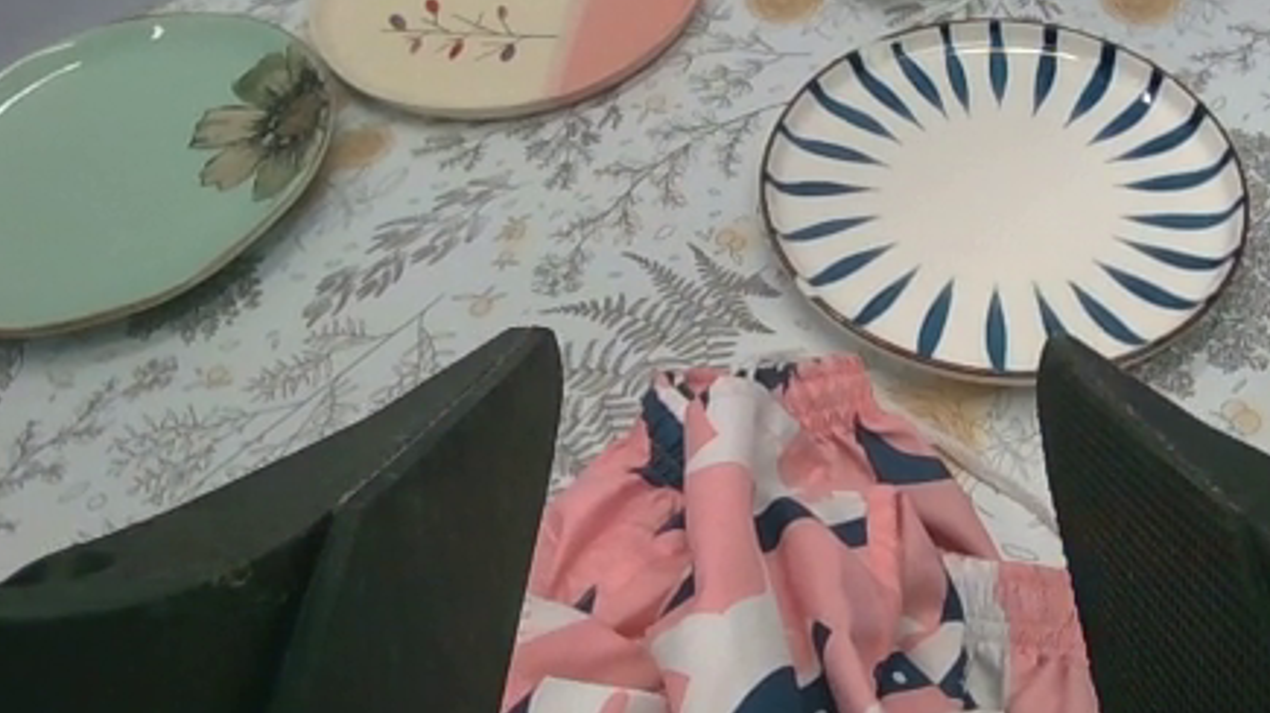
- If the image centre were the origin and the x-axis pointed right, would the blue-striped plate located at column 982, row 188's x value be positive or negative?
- positive
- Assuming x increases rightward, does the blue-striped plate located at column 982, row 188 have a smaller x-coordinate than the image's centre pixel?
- no
